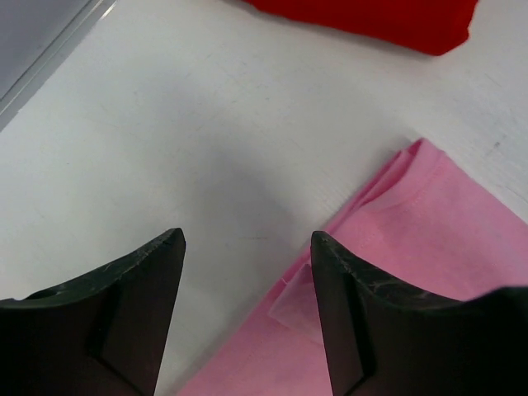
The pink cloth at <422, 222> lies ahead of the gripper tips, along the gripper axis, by 0.022 metres.
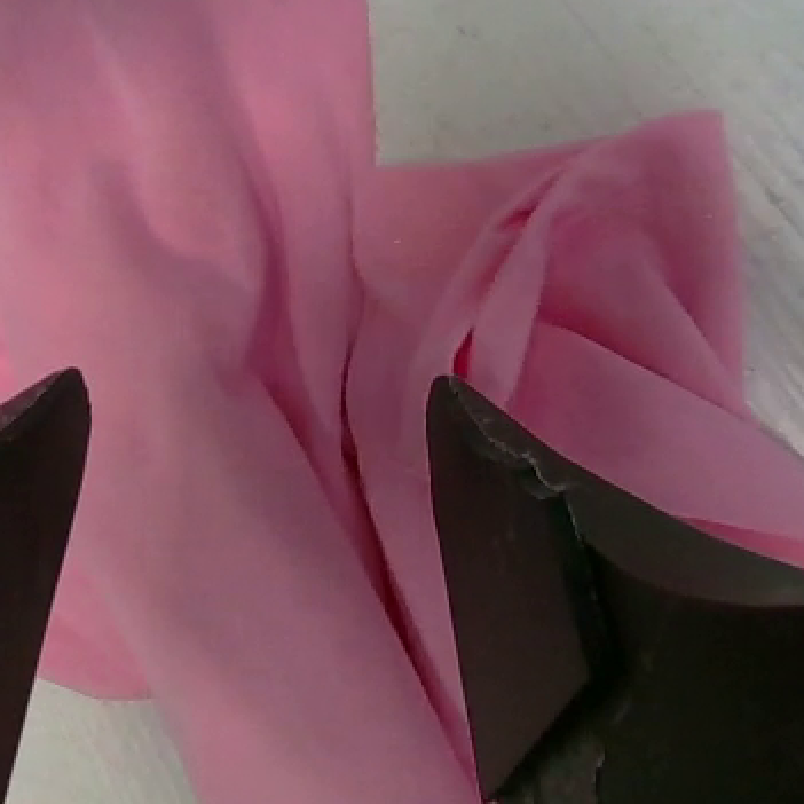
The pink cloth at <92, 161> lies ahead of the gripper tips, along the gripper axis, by 0.080 metres.
